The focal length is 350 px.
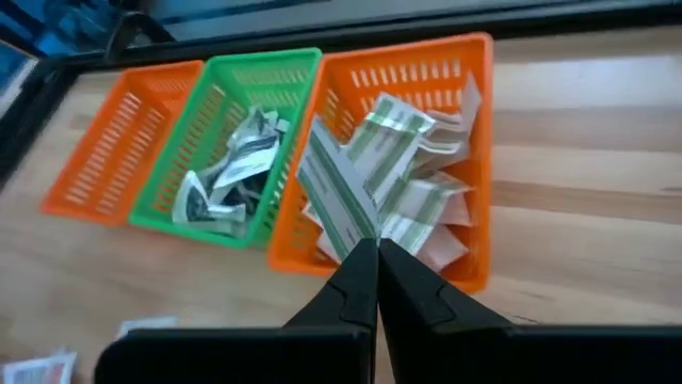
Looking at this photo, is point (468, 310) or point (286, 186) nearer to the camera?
point (468, 310)

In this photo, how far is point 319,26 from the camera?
12.82 inches

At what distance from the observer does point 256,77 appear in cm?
28.4

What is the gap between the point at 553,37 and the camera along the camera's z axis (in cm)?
25.1

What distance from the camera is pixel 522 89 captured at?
242 mm

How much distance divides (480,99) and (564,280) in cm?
10.9

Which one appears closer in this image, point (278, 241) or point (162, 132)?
point (278, 241)

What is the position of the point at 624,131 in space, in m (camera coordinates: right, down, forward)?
(0.168, -0.036, 0.206)

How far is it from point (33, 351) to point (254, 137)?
265 mm

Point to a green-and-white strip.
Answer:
(340, 203)

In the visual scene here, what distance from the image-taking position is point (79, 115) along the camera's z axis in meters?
0.445

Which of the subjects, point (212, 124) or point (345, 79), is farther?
point (212, 124)

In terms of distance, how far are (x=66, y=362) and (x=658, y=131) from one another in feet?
1.461

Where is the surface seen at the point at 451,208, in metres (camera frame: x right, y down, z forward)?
(0.062, 0.010, 0.204)

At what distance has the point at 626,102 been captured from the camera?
0.213 m

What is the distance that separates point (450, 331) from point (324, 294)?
2.6cm

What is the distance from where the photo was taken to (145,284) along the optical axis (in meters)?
0.284

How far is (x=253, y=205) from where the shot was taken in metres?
0.251
